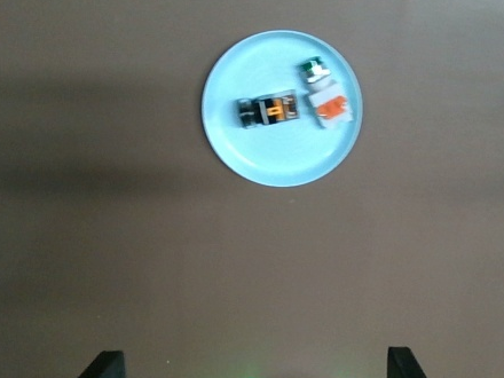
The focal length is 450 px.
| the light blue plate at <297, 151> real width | 7.3 in |
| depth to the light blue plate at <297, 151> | 21.7 in |
